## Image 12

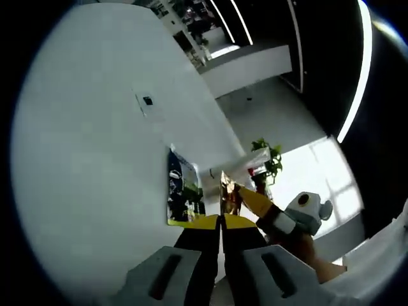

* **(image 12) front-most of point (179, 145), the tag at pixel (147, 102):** The tag at pixel (147, 102)
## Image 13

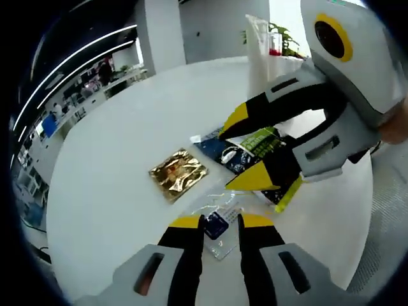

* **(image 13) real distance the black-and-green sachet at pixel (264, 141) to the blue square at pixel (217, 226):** 0.13 m
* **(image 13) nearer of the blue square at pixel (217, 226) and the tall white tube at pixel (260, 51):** The blue square
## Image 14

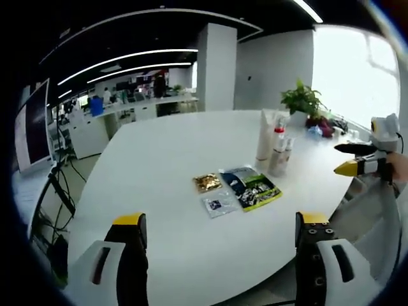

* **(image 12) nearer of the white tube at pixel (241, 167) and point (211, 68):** The white tube at pixel (241, 167)
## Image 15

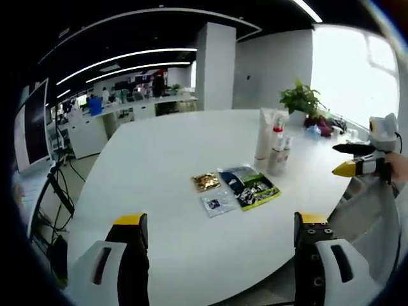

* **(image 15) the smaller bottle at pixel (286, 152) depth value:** 0.36 m
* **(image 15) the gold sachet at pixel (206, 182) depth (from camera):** 0.35 m
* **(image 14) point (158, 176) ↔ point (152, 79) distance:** 4.80 m
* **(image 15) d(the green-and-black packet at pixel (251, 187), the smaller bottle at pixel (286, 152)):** 0.15 m
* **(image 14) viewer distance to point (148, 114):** 2.02 m
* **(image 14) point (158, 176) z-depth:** 0.37 m
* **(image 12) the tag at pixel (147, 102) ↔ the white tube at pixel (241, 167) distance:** 0.26 m
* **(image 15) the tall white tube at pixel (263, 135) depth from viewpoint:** 0.36 m
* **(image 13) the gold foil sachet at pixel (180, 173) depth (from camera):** 0.16 m
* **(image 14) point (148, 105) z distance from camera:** 1.96 m
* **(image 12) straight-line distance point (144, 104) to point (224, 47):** 5.86 m
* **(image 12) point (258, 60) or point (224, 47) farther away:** Point (224, 47)
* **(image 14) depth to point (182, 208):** 0.27 m
